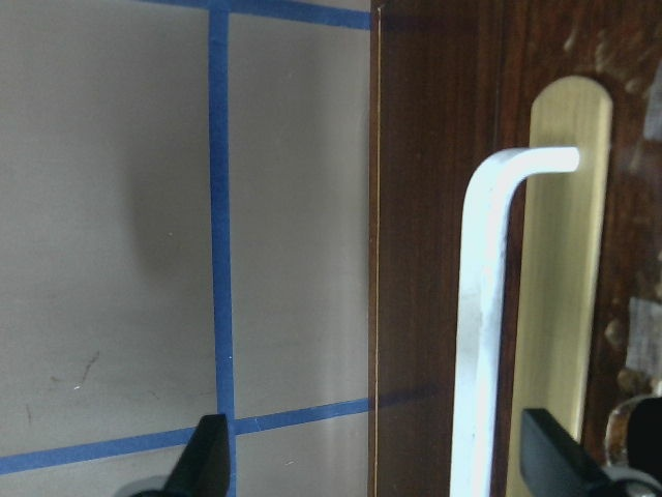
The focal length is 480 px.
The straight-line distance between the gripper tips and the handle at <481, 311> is 5.3 cm.
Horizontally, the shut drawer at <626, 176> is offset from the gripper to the right.
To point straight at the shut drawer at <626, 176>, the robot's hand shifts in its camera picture up.
